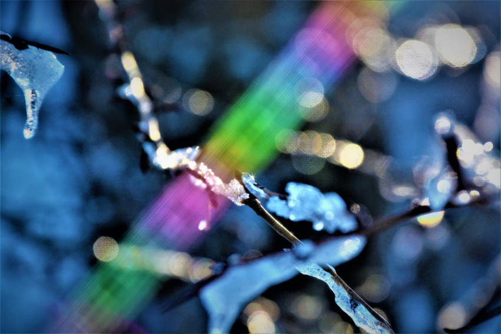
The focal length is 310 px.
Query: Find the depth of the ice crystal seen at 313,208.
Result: 0.084 metres.
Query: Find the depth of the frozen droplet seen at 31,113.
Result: 0.087 metres.
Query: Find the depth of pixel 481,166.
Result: 0.088 metres.
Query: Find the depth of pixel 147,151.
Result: 0.098 metres.
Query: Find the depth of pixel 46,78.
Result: 0.087 metres.
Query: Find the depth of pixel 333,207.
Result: 0.087 metres.
